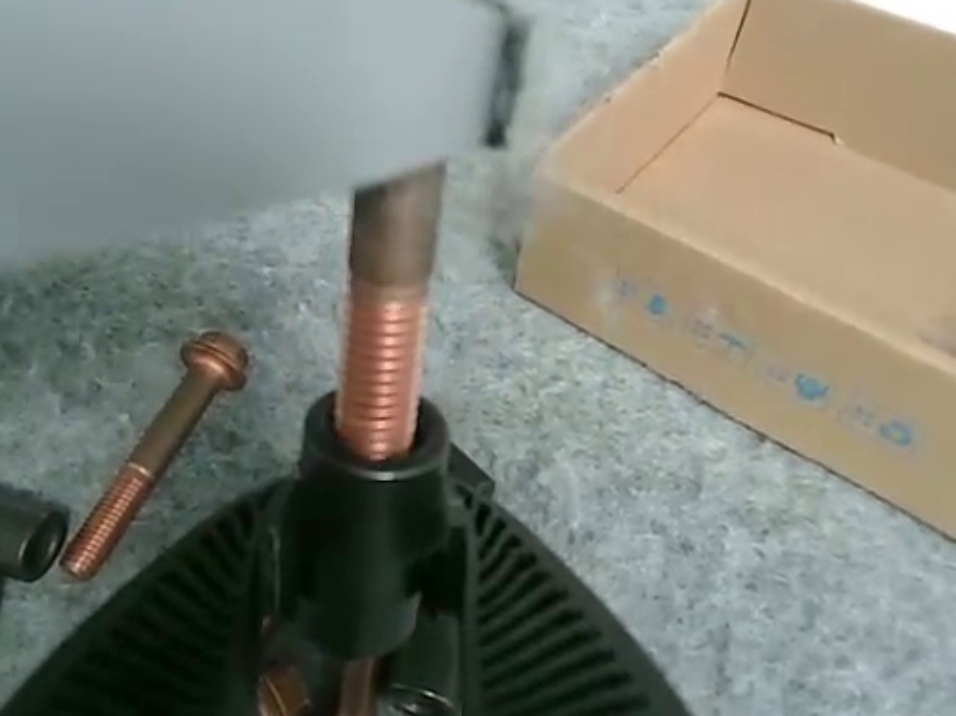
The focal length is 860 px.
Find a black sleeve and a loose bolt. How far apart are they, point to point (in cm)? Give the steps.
Black sleeve: at (370, 519), depth ≈ 10.6 cm
Loose bolt: at (158, 454), depth ≈ 22.9 cm
Difference in the image plane ≈ 6.2 cm
Depth difference = 22.9 - 10.6 = 12.3 cm
Straight-line distance = √(difference in the image plane² + depth difference²) = √(6.2² + 12.3²) = 13.8 cm
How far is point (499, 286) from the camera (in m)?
0.283
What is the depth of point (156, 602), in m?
0.096
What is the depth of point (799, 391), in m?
0.225
